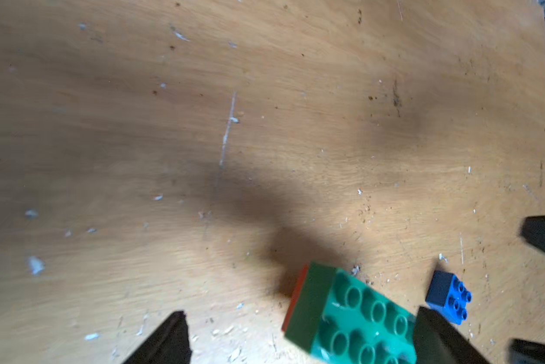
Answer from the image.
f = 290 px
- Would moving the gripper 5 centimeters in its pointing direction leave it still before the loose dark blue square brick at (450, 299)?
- Yep
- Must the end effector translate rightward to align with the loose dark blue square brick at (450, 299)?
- Yep
